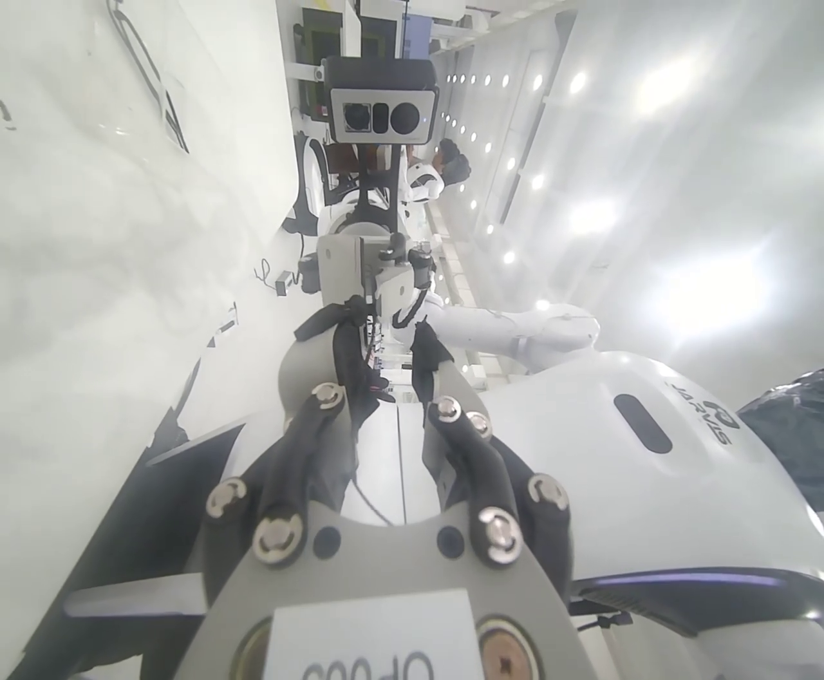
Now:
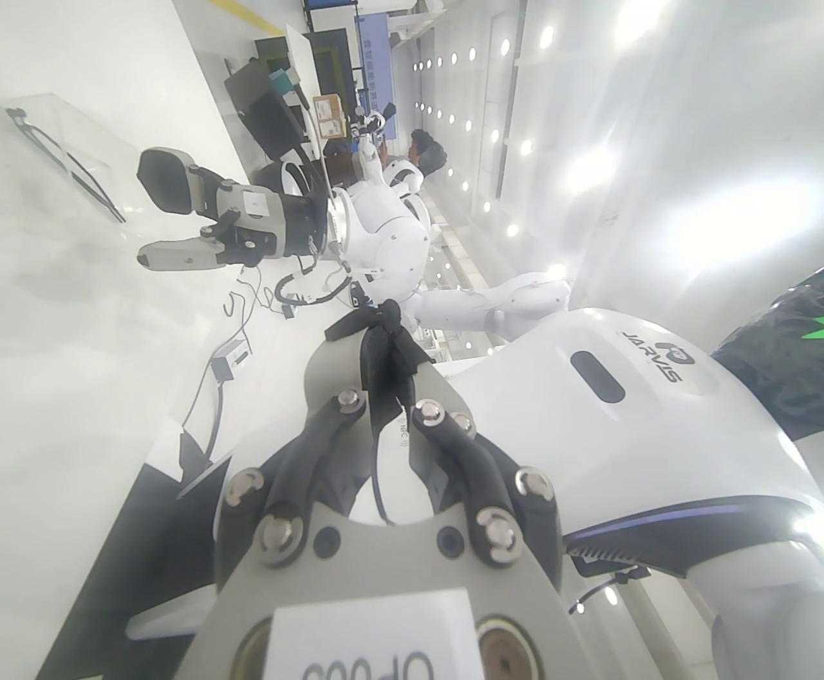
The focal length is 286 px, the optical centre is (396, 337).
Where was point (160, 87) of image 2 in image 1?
[238, 24]
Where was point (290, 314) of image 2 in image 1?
[282, 291]
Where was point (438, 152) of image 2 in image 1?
[463, 166]
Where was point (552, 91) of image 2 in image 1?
[572, 134]
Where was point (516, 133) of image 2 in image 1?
[531, 166]
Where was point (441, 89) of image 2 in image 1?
[469, 106]
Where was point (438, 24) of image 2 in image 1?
[479, 43]
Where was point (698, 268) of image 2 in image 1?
[670, 329]
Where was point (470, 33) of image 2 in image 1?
[507, 59]
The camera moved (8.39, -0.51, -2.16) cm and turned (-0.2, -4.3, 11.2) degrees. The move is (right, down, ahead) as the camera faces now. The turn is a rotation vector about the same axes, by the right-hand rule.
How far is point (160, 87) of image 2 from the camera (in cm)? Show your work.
Match in image 1: (238, 24)
Lens distortion: small
Without the rotation = (238, 24) rotated by (0.2, 4.3, -11.2) degrees = (210, 69)
Disparity in x = 210 − 160 = 50 px
Pixels from centre = 210 − 396 = -186 px
Depth = (focal length × move right − pixels from centre × move ahead) ÷ disparity = (286 × 8.39 − (-186) × (-2.16)) ÷ 50 = (2399.54 − 401.76) ÷ 50 = 1997.78 ÷ 50 = 40.0 cm
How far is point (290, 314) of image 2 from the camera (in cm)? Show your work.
Match in image 1: (282, 291)
Lens distortion: small
Without the rotation = (282, 291) rotated by (0.2, 4.3, -11.2) degrees = (299, 312)
Disparity in x = 299 − 290 = 9 px, too small to triangulate
Depth ≈ 241.4 cm
